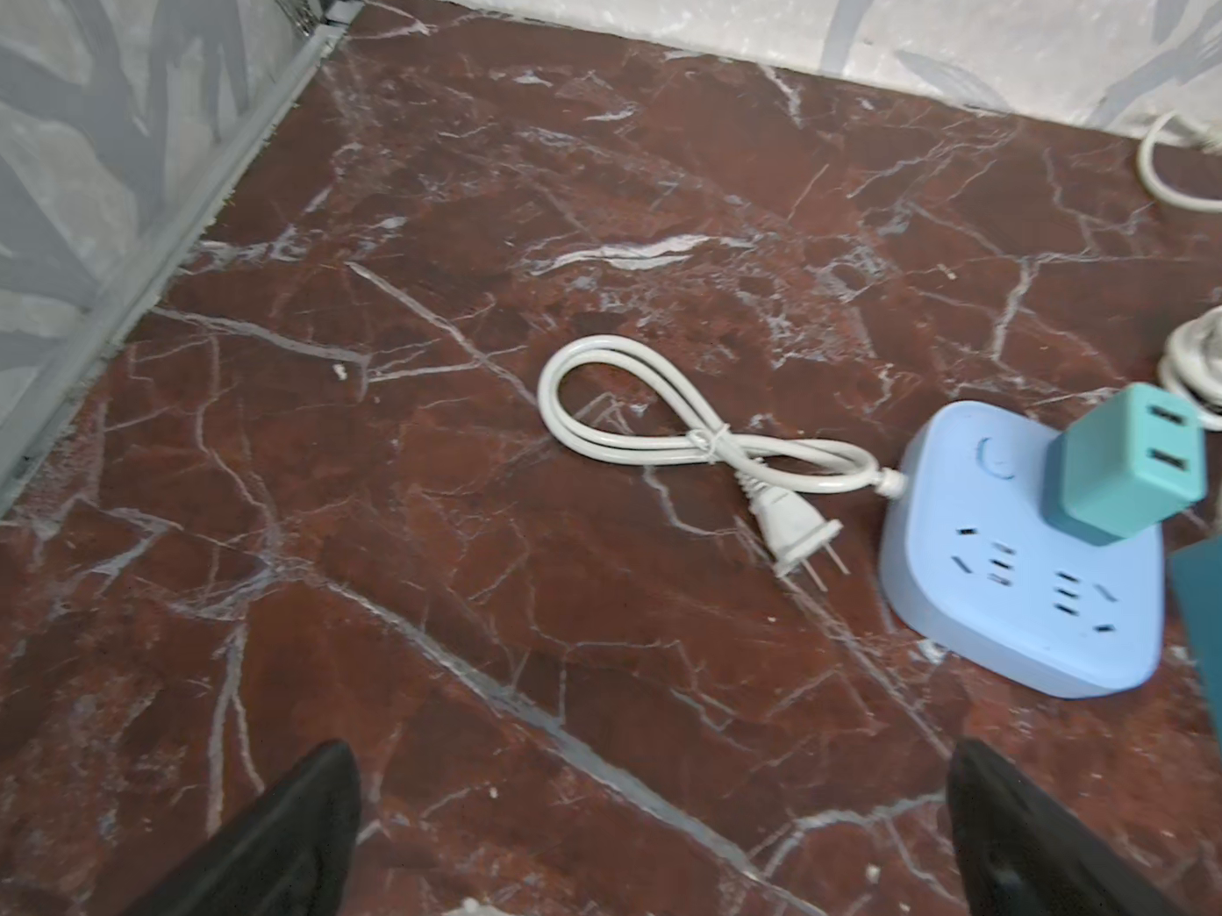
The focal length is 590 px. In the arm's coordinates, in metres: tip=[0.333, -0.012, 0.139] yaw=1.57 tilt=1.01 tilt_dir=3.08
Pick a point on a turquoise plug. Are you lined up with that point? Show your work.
Turquoise plug: at (1127, 463)
Going straight down, the gripper lands at: (613, 800)
Gap right in the image ≈ 0.170 m
Gap up in the image ≈ 0.090 m
Image right, in the arm's axes = (cos(yaw), sin(yaw)) = (cos(1.57), sin(1.57)) = (0.001, 1.000)
Image up, in the arm's axes = (-sin(yaw), cos(yaw)) = (-1.000, 0.001)
Move = gap right × image right + gap up × image up = 0.170 × (0.001, 1.000) + 0.090 × (-1.000, 0.001) = (-0.090, 0.170) m
Goal = tip + move = (0.333, -0.012) + (-0.090, 0.170) = (0.243, 0.158) m
Distance to move = √((-0.090)² + 0.170²) = 0.192 m
Lined up (within 0.02 m)? 0.192 ≥ 0.02, so no
